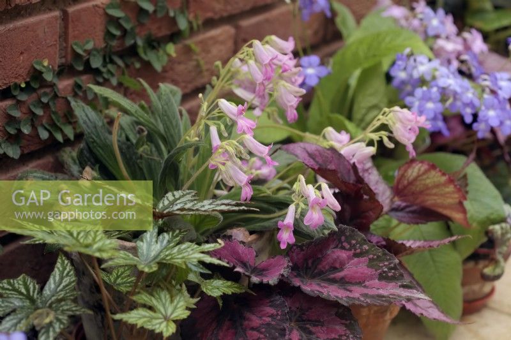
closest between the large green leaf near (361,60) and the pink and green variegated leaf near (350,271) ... The pink and green variegated leaf
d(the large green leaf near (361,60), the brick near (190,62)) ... 0.25 meters
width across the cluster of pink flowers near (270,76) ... 0.08 meters
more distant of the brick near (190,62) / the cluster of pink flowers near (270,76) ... The brick
